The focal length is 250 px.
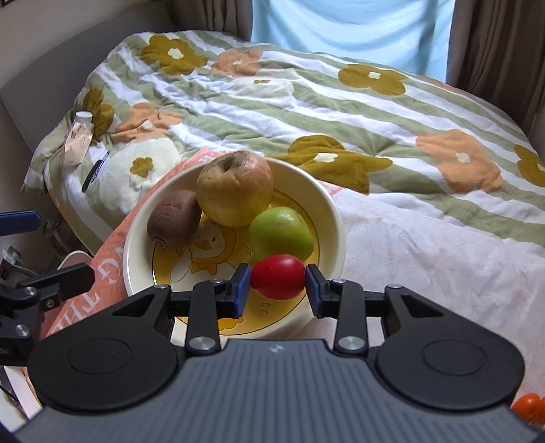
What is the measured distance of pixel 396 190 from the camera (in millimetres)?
507

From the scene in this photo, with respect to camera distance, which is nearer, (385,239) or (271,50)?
(385,239)

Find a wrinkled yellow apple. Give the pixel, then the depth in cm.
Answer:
[235,187], 20.4 cm

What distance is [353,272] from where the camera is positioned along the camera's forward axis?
0.214m

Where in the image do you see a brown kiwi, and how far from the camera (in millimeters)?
(174, 218), 219 millimeters

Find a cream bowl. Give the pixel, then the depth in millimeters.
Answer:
[337,218], 212 millimeters

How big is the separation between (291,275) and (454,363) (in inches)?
3.84

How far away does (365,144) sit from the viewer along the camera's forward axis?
61.6cm

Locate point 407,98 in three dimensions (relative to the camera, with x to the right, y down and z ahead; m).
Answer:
(0.457, -0.383, 0.728)

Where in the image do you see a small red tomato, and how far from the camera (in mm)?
(278, 276), 131 mm

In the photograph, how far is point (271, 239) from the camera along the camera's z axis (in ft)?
0.625

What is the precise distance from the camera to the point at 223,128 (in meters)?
0.701

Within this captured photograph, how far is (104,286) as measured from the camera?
0.700 feet

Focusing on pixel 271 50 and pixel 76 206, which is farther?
pixel 271 50

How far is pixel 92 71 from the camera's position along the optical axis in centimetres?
80.7

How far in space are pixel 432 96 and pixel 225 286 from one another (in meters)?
0.977

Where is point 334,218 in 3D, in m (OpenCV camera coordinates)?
(0.051, 0.008, 0.213)

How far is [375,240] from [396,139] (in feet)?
1.655

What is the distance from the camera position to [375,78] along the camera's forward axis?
802mm

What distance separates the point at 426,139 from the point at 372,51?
2.700 feet

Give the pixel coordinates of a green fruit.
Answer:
(280,232)

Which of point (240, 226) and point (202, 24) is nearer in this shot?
point (240, 226)
